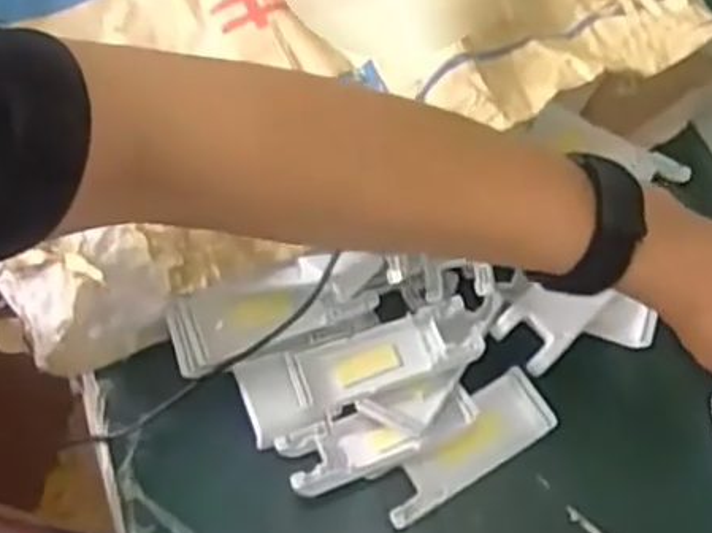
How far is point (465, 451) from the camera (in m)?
0.506
